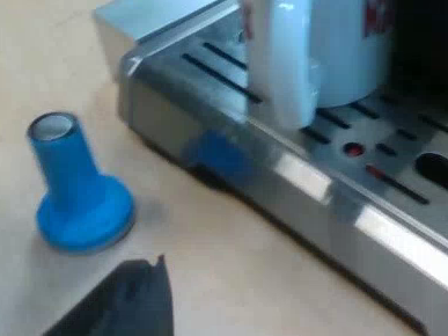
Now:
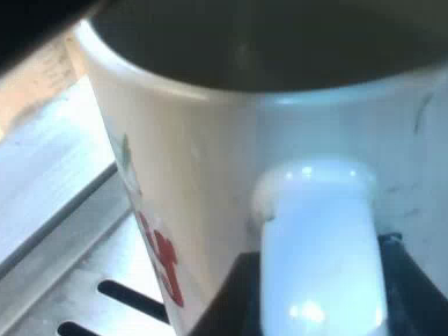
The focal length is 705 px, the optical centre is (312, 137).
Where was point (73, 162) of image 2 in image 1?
out of view
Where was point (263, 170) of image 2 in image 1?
out of view
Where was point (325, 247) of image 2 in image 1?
out of view
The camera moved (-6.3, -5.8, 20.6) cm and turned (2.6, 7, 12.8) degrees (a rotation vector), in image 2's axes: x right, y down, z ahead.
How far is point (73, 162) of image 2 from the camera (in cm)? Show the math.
Same point in image 1: out of view, so can't triangulate
Depth by eye ≈ 25.6 cm
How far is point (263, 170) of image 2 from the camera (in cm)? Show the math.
Same point in image 1: out of view, so can't triangulate
Depth by eye ≈ 10.6 cm
